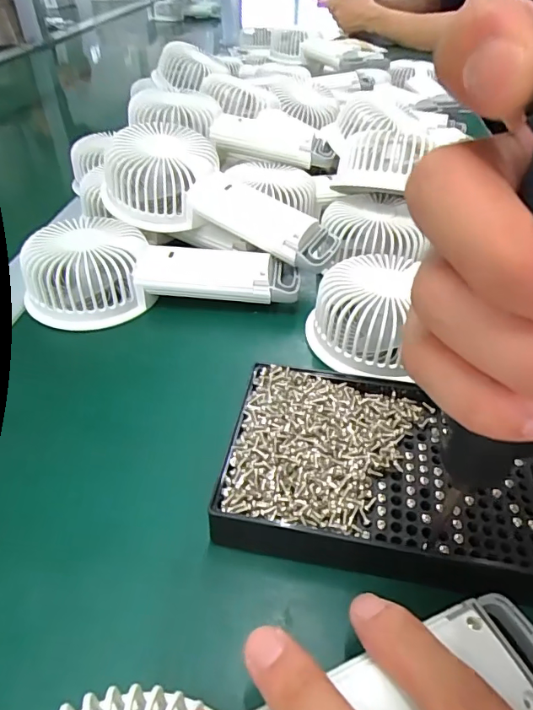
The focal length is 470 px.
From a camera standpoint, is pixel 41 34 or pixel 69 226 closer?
pixel 69 226

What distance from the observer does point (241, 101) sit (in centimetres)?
45.0

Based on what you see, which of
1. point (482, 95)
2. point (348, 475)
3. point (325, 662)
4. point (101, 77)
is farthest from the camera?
point (101, 77)

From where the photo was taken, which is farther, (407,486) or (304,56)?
(304,56)

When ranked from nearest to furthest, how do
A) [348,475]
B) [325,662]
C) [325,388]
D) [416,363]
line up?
[416,363] → [325,662] → [348,475] → [325,388]

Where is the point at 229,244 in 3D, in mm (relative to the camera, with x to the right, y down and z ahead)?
(-26, -79, 340)

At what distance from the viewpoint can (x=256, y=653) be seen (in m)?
0.140

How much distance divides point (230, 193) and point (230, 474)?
0.204m

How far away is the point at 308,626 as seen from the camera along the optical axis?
0.175 m

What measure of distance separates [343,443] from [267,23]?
2406 millimetres

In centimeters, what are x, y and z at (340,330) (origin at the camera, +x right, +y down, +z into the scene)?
(4.2, -1.4, 27.1)

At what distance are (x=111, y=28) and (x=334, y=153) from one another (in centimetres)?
137.3

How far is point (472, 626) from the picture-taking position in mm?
153

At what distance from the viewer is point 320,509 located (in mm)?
190

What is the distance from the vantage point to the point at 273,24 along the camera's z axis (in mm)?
2074

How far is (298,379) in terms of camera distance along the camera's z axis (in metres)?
0.238

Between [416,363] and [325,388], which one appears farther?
[325,388]

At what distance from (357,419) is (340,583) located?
72 millimetres

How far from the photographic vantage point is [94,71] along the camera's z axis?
4.950 ft

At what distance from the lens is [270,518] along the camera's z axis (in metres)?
0.186

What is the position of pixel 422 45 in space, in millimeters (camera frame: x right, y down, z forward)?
(313, -623, 948)

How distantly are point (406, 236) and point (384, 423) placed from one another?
0.153 m

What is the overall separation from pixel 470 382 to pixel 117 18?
167.2cm
